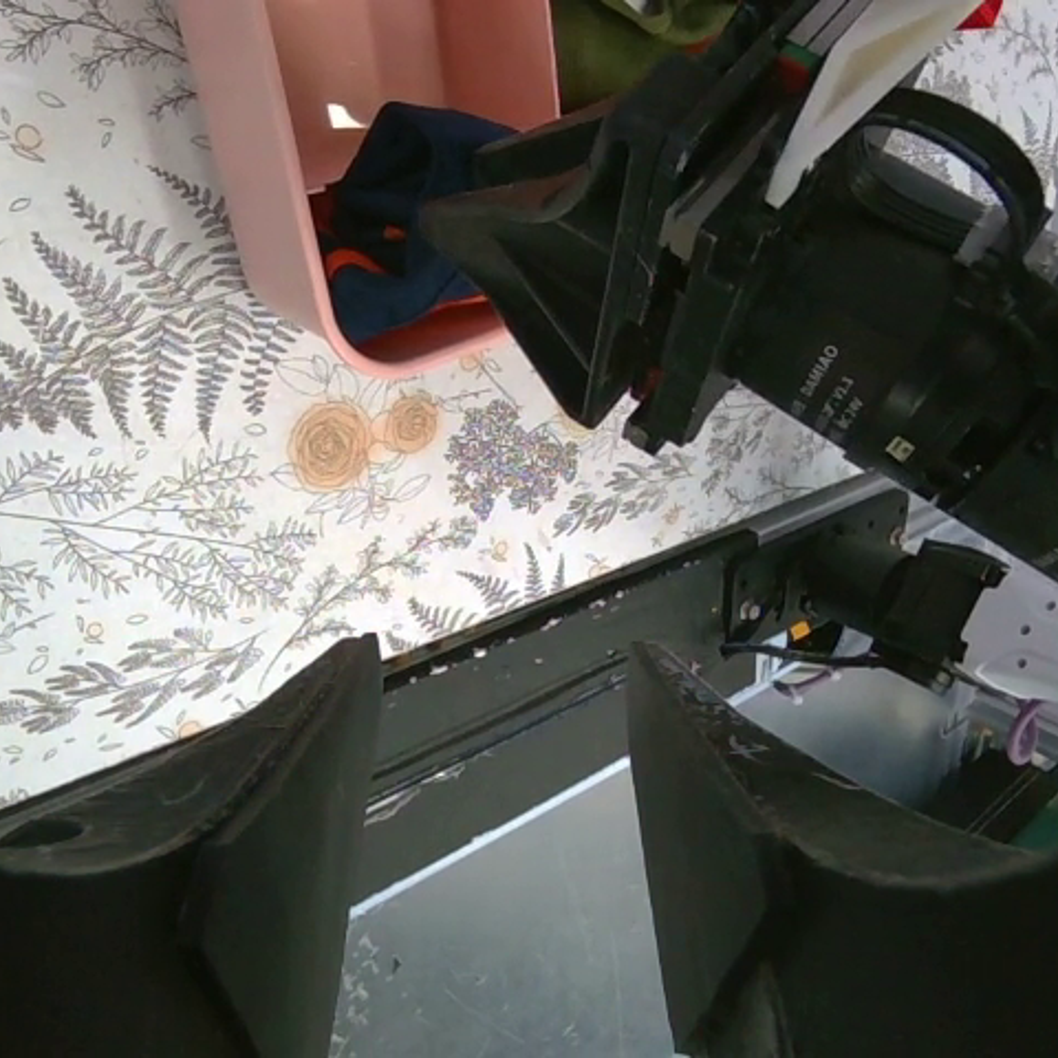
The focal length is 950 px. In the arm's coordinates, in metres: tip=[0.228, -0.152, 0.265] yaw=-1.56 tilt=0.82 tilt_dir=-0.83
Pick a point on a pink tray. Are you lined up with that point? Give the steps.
Pink tray: pixel (342, 54)
Spot straight below the gripper: (64, 391)
Error right in the image ≈ 0.116 m
Error up in the image ≈ 0.116 m
Image right, in the arm's axes = (cos(yaw), sin(yaw)) = (cos(-1.56), sin(-1.56)) = (0.011, -1.000)
Image up, in the arm's axes = (-sin(yaw), cos(yaw)) = (1.000, 0.011)
Move = error right * image right + error up * image up = 0.116 * (0.011, -1.000) + 0.116 * (1.000, 0.011) = (0.117, -0.115) m
New position = tip + move = (0.228, -0.152) + (0.117, -0.115) = (0.345, -0.267) m
Distance to move = sqrt(0.117^2 + (-0.115)^2) = 0.164 m
Lined up (within 0.02 m)? 0.164 >= 0.02, so no
